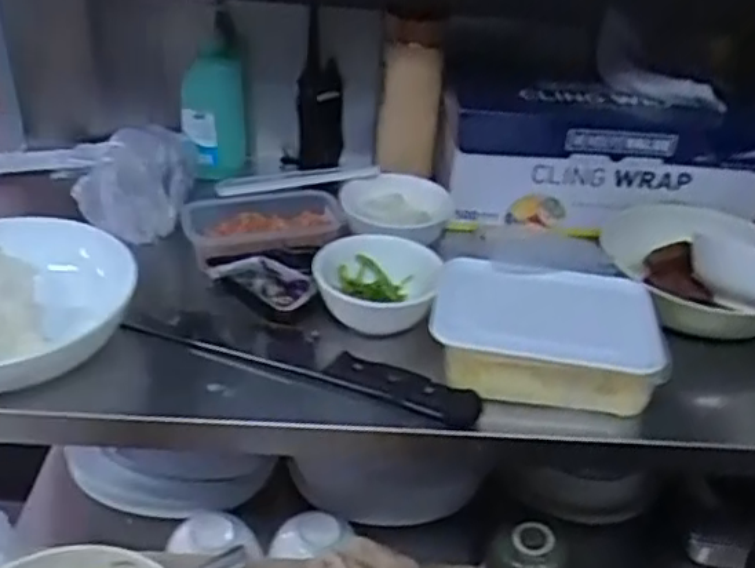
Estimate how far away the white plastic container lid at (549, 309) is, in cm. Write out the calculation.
Edge pixels: (432, 304), (663, 336)
Physical size ≈ 19.8 cm
Size in the image = √((663 - 432)² + (336 - 304)²) = 233 px
Focal length ≈ 790 px
Distance from the camera = focal length · physical size / size in the image = 790 · 19.8 / 233 = 67.1 cm
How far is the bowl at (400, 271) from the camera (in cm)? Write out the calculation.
Edge pixels: (312, 263), (443, 263)
Physical size ≈ 12.1 cm
Size in the image = 443 - 312 = 131 px
Distance from the camera = focal length · physical size / size in the image = 790 · 12.1 / 131 = 73.0 cm
